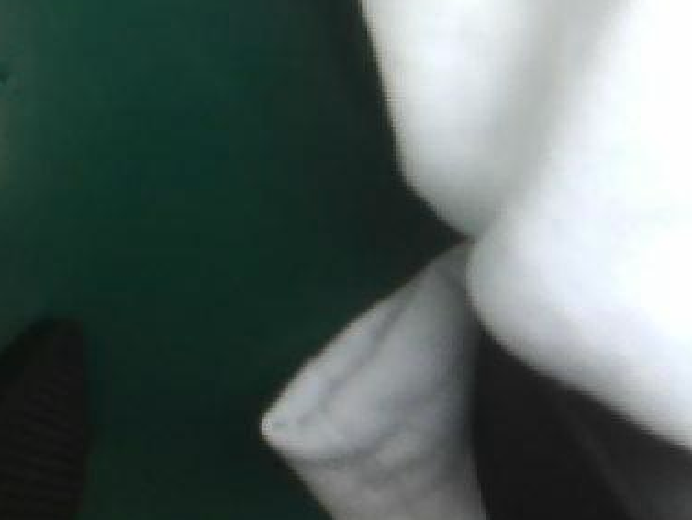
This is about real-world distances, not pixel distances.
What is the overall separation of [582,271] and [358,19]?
1.58 inches

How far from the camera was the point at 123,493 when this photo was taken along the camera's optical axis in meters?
0.13

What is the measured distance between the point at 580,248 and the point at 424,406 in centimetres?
3.5

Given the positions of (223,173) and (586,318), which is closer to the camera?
(586,318)

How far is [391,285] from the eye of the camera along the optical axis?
119 mm

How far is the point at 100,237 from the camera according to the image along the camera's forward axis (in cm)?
11.2

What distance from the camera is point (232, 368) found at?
121 mm

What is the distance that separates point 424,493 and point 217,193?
45 mm

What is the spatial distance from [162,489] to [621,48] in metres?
0.08

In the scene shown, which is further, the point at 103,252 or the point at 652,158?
the point at 103,252

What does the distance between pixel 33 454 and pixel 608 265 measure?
0.06 metres

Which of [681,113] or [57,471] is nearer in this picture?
[681,113]

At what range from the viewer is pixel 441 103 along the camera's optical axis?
9.1 cm

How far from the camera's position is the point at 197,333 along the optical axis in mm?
119

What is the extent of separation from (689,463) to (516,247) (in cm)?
2.4

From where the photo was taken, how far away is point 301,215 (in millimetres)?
114

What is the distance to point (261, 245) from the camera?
0.12 metres

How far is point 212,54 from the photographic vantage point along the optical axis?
0.10 meters

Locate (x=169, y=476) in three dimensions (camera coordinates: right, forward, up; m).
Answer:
(-0.024, 0.127, -0.029)

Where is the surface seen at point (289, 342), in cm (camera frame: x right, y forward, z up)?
(-0.7, 12.0, -1.1)

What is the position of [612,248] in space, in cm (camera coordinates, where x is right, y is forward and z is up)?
(2.4, 8.7, 0.1)
